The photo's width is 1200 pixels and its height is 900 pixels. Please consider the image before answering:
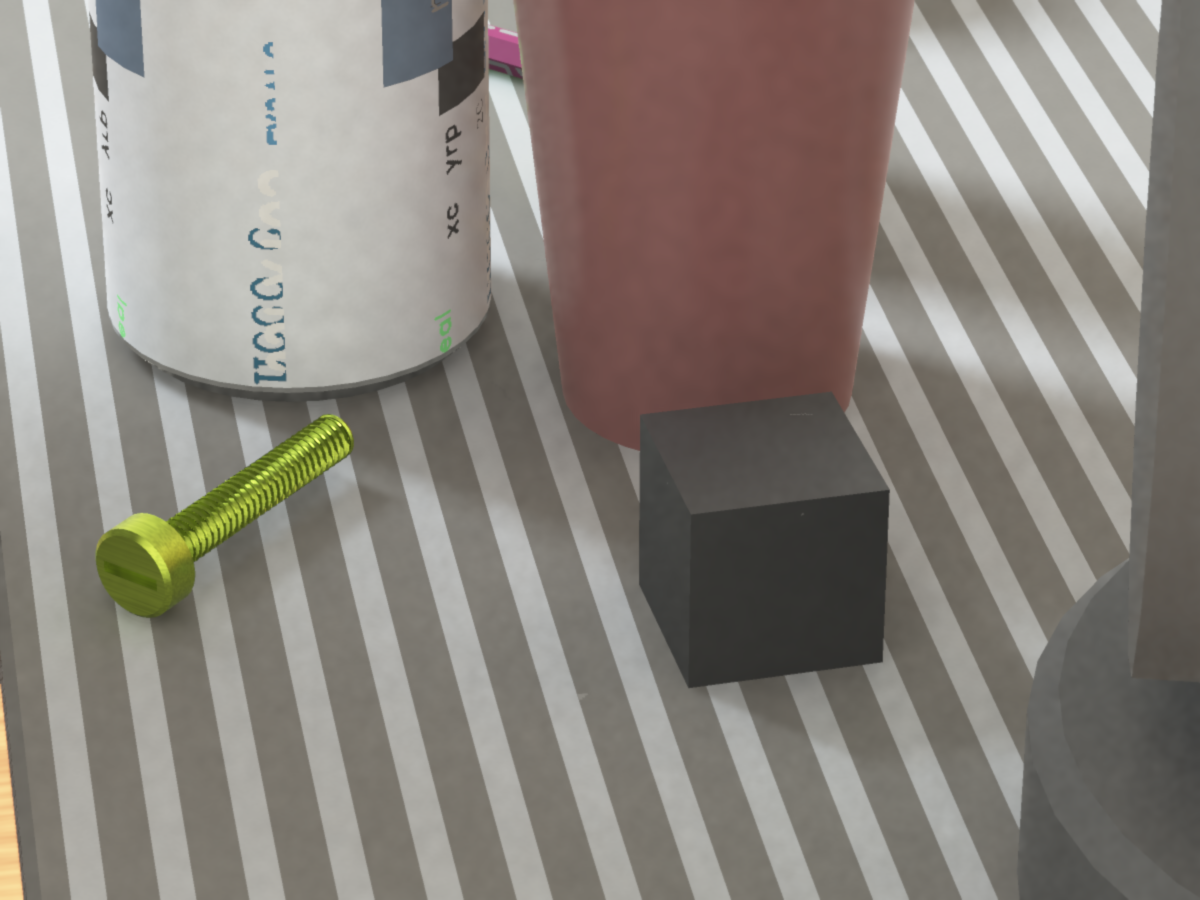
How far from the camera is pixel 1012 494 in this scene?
0.694 meters

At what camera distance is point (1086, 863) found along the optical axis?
1.820 ft

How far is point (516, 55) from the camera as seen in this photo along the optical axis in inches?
32.49

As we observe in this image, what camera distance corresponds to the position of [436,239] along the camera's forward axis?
713 mm

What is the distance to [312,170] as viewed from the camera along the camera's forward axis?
694mm

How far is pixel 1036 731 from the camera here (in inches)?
22.76

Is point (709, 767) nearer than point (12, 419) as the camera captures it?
Yes

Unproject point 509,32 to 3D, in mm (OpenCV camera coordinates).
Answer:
(-17, -81, 830)

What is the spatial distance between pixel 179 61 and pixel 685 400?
9.8 cm

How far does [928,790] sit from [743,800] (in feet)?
0.088

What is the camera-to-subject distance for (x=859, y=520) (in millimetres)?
637

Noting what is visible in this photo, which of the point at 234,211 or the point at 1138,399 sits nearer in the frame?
the point at 1138,399

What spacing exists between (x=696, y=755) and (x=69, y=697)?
95mm

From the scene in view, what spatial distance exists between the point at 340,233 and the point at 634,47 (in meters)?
0.068

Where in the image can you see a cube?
[762,539]

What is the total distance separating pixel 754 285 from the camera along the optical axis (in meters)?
0.684

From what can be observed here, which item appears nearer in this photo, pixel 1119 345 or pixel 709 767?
pixel 709 767

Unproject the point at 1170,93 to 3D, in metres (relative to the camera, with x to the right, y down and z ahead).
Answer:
(0.069, -0.043, 0.521)
